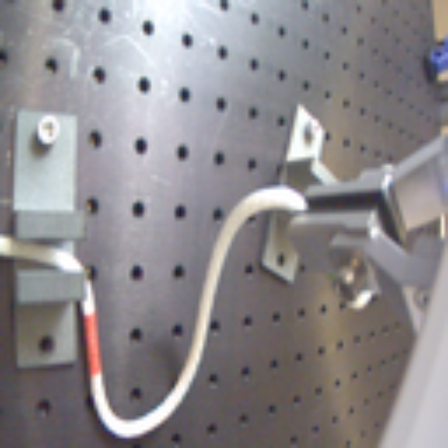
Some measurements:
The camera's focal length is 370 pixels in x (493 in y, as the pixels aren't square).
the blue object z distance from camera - 0.380 m.
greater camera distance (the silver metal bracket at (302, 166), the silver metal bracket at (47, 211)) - The silver metal bracket at (302, 166).
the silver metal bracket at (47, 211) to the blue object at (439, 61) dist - 0.436 m.
